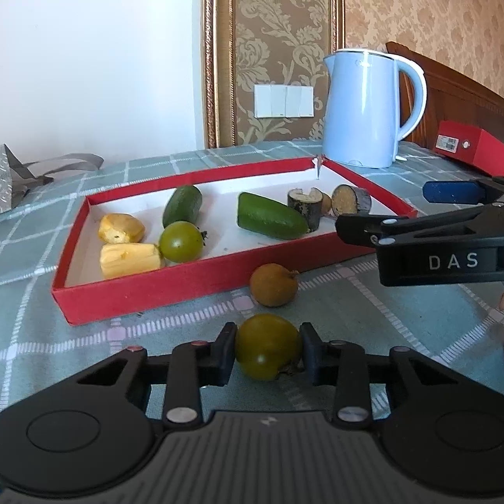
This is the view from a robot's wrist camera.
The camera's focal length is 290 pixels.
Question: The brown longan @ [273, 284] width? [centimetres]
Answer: ~3.3 centimetres.

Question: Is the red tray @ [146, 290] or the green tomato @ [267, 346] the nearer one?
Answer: The green tomato.

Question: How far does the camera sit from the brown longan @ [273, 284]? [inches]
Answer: ~7.4 inches.

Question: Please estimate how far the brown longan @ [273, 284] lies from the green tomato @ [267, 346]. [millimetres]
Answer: ~66 millimetres.

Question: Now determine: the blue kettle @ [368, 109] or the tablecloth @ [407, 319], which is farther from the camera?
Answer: The blue kettle.

